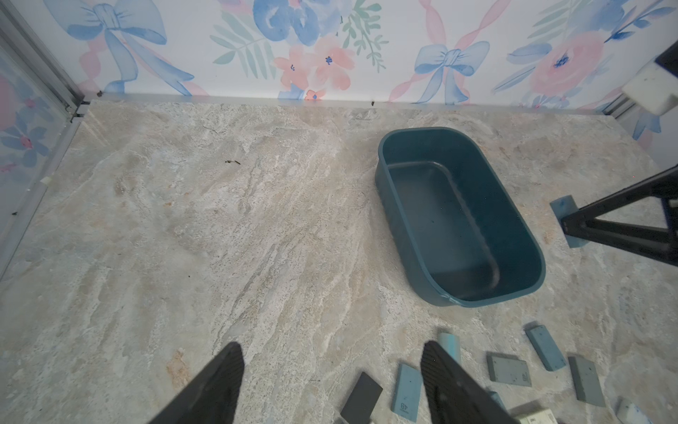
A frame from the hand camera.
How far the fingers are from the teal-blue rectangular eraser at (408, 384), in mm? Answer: The fingertips are 215 mm from the teal-blue rectangular eraser at (408, 384).
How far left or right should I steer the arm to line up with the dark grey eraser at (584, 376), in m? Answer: Around 0.303 m to the right.
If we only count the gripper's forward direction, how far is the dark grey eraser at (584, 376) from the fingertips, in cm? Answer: The dark grey eraser at (584, 376): 11.1 cm.
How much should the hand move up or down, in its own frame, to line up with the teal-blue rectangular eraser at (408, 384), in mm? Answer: For the arm to point straight at the teal-blue rectangular eraser at (408, 384), its up/down shift in the end effector's frame is 179 mm down.
